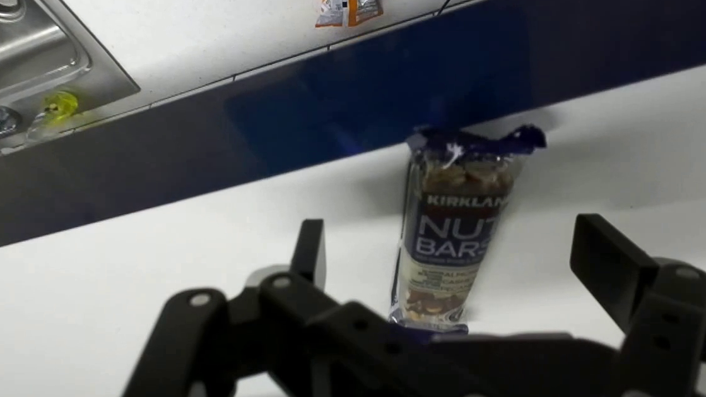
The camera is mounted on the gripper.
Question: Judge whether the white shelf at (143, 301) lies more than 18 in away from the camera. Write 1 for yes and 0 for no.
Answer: 0

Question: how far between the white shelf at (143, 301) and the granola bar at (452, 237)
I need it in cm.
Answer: Approximately 17.1 cm.

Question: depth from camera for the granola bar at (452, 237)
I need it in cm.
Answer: Approximately 17.4 cm.

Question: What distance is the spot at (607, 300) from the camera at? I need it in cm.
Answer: Approximately 13.5 cm.

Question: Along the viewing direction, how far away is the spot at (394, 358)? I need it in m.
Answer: Approximately 0.082 m.

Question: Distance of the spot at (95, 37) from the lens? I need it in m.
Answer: Approximately 0.852 m.

